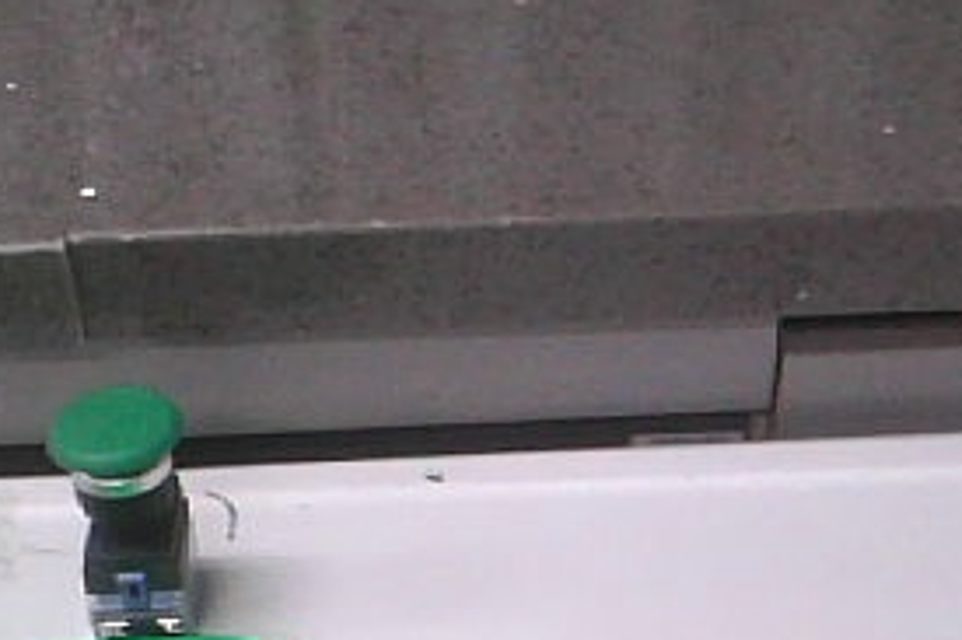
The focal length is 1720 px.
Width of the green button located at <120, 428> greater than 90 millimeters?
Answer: No
